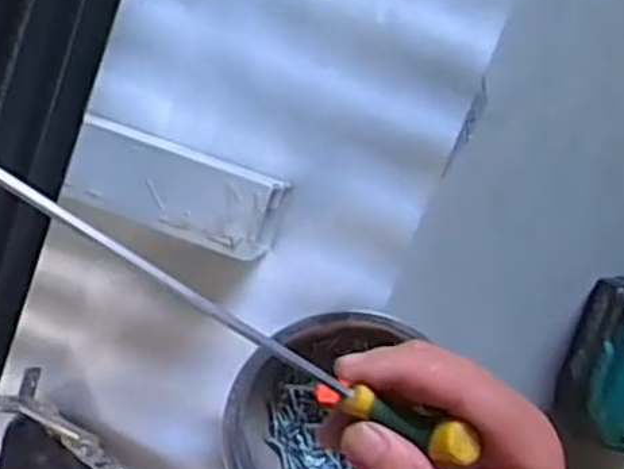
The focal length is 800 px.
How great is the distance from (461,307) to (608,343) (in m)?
0.114

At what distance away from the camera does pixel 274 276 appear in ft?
2.089

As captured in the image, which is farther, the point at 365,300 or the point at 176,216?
the point at 365,300

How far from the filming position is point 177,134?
65.0cm

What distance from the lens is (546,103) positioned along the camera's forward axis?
61.9 centimetres

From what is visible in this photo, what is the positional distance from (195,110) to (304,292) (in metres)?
0.170

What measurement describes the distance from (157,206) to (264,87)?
0.142m

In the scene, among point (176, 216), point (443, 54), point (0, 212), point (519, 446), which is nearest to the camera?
point (519, 446)

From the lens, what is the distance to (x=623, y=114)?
61.5 centimetres

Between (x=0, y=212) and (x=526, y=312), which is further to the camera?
(x=526, y=312)

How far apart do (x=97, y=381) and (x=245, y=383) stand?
14.2 cm

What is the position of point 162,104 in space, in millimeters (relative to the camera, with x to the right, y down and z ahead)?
(-119, -104, 647)

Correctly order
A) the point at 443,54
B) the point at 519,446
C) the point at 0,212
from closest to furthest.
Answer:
1. the point at 519,446
2. the point at 0,212
3. the point at 443,54

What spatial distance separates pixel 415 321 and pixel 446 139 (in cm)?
14.1

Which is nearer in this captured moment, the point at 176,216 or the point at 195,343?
the point at 176,216

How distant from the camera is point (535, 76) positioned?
61.6cm

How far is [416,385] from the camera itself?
0.943 ft

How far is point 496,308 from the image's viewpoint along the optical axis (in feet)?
2.049

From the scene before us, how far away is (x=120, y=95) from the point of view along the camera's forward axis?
64.6 cm

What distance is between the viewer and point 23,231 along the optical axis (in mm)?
521

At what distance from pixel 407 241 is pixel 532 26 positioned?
0.187 m

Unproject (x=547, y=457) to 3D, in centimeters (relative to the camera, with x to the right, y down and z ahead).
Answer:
(8.7, 8.2, 29.3)

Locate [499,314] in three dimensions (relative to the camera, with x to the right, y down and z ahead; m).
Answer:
(0.146, 0.062, 0.625)
